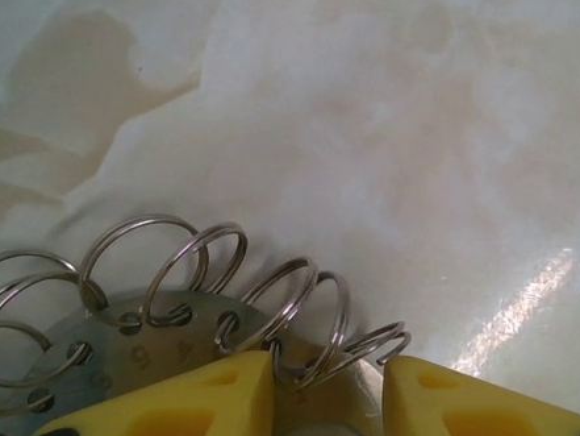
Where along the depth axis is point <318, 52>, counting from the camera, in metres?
~0.110m.

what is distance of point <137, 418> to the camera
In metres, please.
~0.073m.

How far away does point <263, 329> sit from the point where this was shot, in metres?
~0.103m.

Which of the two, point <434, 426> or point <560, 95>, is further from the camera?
Point <560, 95>.

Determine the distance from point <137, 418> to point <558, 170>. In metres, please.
~0.103m.

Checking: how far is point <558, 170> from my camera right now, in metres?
~0.118m.

